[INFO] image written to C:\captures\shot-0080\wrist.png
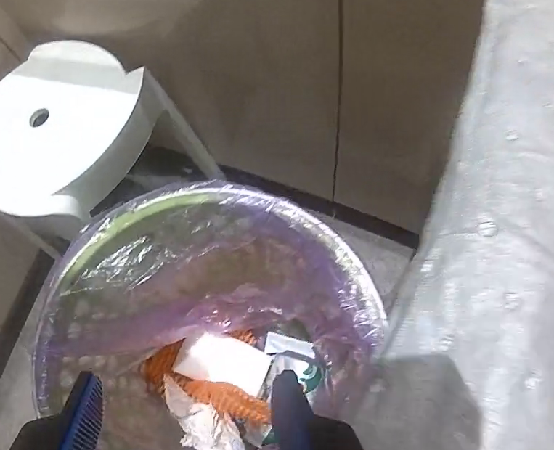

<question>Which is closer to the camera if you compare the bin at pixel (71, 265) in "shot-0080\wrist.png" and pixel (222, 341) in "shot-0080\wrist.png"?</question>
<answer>the bin at pixel (71, 265) in "shot-0080\wrist.png"</answer>
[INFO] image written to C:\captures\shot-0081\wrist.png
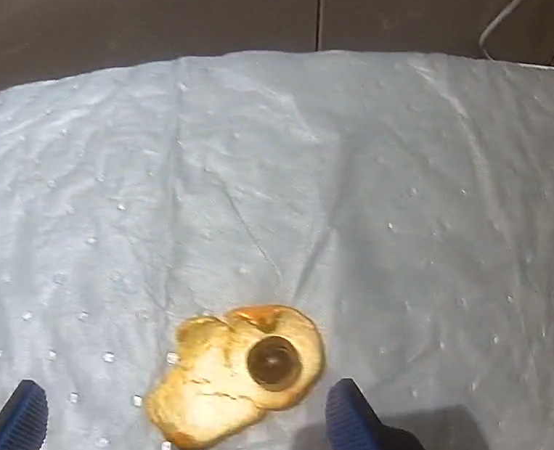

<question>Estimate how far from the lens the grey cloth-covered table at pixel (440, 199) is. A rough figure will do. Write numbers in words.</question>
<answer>twenty-five centimetres</answer>
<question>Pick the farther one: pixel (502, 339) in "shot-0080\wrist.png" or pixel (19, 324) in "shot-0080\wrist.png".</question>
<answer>pixel (19, 324) in "shot-0080\wrist.png"</answer>
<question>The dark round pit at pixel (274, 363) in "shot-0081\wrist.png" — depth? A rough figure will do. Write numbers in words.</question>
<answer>nineteen centimetres</answer>
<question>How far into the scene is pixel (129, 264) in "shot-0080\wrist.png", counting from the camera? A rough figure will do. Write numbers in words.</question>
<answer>thirty-four centimetres</answer>
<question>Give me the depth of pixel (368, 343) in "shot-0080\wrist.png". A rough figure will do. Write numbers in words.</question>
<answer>twenty-nine centimetres</answer>
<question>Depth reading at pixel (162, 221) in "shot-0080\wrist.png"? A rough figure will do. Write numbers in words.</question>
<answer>thirty-four centimetres</answer>
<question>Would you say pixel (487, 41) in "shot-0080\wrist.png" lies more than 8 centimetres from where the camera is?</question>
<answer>yep</answer>
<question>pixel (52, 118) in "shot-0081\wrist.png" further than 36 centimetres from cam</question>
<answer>nope</answer>
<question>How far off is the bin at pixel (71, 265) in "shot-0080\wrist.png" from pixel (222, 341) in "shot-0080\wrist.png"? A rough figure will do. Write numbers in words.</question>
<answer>twenty-one centimetres</answer>
